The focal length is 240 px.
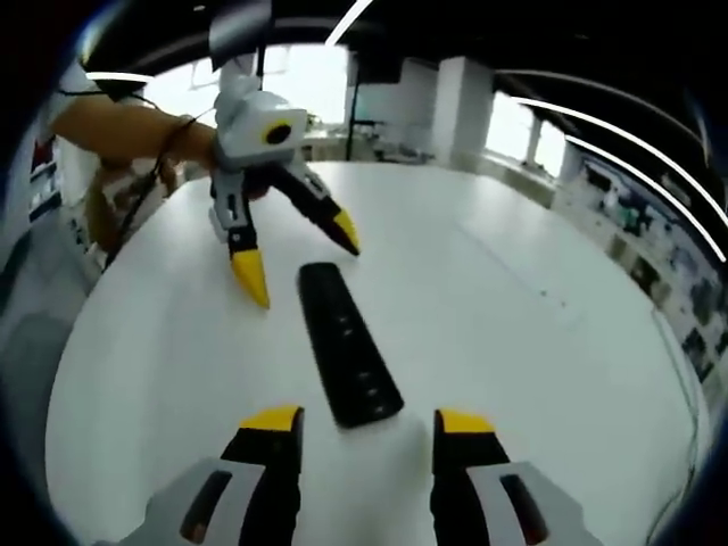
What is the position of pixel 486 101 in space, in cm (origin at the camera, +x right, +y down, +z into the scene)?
(178.6, -282.9, 240.8)

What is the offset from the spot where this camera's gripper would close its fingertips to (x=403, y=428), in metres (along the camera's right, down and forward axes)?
(0.011, 0.028, 0.000)

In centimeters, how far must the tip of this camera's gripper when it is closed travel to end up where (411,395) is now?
2.9

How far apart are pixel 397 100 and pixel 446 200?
339.8 cm

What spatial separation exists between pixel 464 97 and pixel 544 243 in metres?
3.442

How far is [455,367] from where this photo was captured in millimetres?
164

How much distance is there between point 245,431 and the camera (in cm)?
7.4

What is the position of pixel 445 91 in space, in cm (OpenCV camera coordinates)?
(114.9, -291.6, 245.8)

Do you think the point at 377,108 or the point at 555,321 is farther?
the point at 377,108

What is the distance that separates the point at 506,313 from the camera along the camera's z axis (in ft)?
0.705

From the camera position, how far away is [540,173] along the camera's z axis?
278.3cm

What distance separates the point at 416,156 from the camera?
260.9 cm

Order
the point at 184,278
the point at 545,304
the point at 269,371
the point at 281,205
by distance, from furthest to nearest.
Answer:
the point at 281,205
the point at 545,304
the point at 184,278
the point at 269,371

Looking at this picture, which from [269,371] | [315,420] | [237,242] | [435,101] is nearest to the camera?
[315,420]

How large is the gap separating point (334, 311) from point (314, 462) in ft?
0.362

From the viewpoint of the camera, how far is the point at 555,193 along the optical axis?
1.749 m

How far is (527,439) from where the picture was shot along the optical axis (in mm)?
117

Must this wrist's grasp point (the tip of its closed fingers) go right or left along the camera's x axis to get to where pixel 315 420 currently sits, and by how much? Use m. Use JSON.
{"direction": "left", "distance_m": 0.042}

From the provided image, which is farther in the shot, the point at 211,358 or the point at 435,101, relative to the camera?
the point at 435,101

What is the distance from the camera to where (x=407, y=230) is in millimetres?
328

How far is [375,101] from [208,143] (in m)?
3.535

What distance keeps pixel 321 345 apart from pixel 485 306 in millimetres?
162

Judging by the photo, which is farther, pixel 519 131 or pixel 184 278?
pixel 519 131

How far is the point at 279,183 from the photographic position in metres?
0.215

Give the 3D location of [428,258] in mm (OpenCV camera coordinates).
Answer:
(72, -38, 274)

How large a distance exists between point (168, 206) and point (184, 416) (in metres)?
0.510

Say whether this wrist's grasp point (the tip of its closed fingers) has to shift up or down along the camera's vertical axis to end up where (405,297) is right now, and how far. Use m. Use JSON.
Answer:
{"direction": "up", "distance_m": 0.050}
